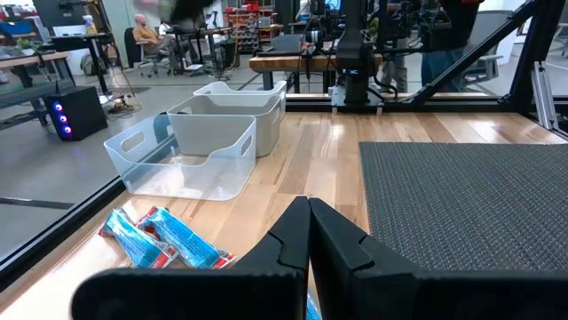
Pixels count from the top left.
From where the picture was taken, the spot at column 513, row 97 is about 25.9 in away.
The spot at column 382, row 196 and the spot at column 349, row 184 are 2.1 in apart.
Measured from the camera, the spot at column 20, row 233 is 70.6 in away.
Comparing the spot at column 500, row 172 with the spot at column 75, row 27, the object at greater depth is the spot at column 75, row 27.
In this image, the depth of the spot at column 294, row 68 is roughly 70.5 in.
The spot at column 349, row 184 lies at roughly 17.0 in from the camera.
